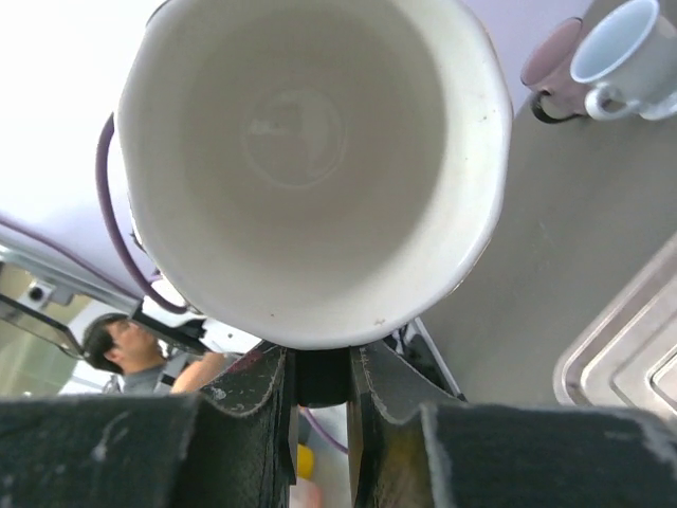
Operator: Estimate the depth separation of point 285,273 relative to point 159,235.
a: 2.0cm
b: 3.1cm
c: 7.2cm
d: 4.7cm
Robot: b: 3.1cm
Operator: Checking: how far is point 643,373 from my camera right now?
a: 33.1cm
b: 63.1cm
Robot: a: 33.1cm
Operator: Is point 554,392 further away from the camera than point 349,198?
a: Yes
b: No
Robot: a: Yes
Operator: In terms of distance to the camera, which is greater: point 39,207 or point 230,225?
a: point 230,225
b: point 39,207
Robot: b: point 39,207
Operator: Could you tell me how far apart point 643,373 and point 349,198 really are?
a: 32.9cm
b: 57.0cm
Robot: a: 32.9cm
Operator: How far is point 554,392 to point 230,225?
a: 73.4cm
b: 20.4cm
c: 139.3cm
d: 38.7cm
Robot: d: 38.7cm
